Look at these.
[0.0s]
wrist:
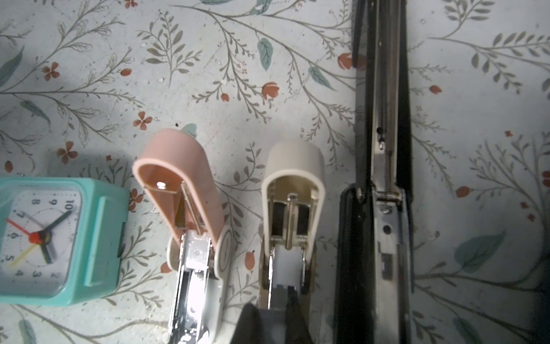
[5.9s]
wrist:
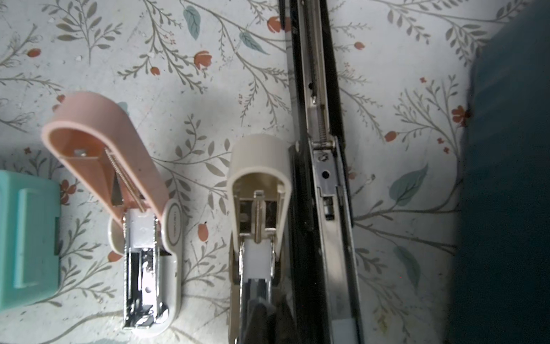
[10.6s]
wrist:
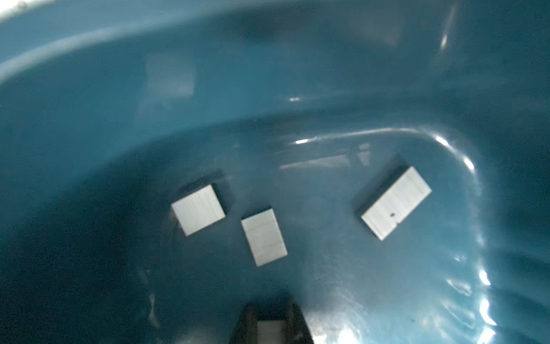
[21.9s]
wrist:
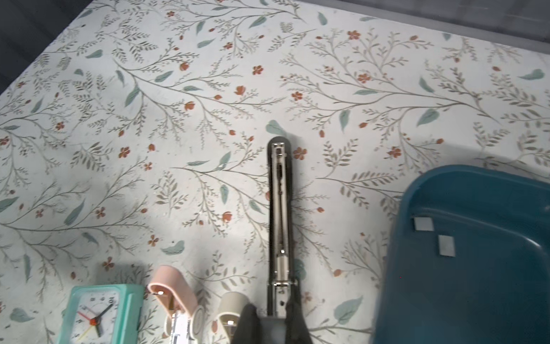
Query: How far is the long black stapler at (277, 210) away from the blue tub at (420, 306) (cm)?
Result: 14.9
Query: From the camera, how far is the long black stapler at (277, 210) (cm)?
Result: 23.6
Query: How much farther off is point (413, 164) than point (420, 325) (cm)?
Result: 6.4
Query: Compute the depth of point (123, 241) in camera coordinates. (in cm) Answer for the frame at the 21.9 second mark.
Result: 27.2
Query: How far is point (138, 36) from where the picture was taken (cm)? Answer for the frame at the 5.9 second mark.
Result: 15.7
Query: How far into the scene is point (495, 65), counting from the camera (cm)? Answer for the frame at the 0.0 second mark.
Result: 15.5
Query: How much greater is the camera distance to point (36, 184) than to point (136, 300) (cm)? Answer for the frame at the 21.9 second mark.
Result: 8.7
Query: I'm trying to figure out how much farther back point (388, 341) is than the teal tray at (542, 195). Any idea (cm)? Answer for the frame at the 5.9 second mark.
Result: 4.3
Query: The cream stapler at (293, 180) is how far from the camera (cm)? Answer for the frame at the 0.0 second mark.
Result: 8.1
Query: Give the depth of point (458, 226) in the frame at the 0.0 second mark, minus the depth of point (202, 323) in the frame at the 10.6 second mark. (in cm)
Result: 4.6
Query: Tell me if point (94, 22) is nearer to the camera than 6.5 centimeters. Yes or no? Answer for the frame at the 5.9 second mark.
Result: No.
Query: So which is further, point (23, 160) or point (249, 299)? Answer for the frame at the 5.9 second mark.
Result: point (23, 160)
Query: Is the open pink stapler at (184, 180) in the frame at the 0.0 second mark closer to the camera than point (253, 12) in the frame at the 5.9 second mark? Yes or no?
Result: Yes.
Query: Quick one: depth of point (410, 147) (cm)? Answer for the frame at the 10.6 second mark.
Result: 8.8
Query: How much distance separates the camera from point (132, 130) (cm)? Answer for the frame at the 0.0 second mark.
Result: 16.1
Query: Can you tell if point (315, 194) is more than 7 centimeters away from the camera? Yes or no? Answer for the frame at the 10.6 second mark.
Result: Yes.
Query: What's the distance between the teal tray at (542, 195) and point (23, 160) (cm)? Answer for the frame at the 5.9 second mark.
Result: 25.1
